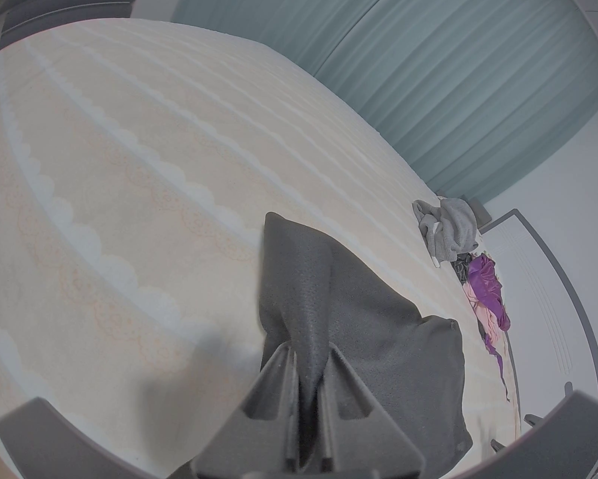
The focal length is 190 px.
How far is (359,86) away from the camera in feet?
3.625

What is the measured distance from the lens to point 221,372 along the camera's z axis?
8.5 centimetres

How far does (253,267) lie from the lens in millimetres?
130

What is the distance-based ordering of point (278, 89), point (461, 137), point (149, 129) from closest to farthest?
point (149, 129)
point (278, 89)
point (461, 137)

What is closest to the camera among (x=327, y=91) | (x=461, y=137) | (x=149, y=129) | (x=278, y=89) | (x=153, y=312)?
(x=153, y=312)

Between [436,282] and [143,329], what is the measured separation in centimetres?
41.1

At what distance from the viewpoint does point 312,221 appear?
19.2 cm

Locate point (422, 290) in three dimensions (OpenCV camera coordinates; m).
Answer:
(0.190, 0.077, 0.259)

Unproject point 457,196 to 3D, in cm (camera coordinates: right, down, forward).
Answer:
(135.6, -38.5, 134.6)

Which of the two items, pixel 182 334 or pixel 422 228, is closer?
pixel 182 334

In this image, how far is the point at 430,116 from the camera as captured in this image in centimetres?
104.6

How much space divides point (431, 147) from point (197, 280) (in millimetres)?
1652

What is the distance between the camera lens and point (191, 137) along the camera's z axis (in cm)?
15.9

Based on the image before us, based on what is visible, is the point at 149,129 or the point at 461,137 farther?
the point at 461,137

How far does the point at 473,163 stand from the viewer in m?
1.113

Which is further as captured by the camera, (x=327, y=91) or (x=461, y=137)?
(x=461, y=137)

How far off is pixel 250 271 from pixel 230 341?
47mm

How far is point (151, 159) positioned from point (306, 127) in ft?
0.914

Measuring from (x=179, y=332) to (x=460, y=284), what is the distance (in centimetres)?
62.7

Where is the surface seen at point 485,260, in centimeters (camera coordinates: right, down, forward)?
(58.3, 6.2, 44.9)

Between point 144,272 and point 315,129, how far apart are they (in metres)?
0.366

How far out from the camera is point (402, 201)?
435mm

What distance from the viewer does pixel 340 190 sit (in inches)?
10.30
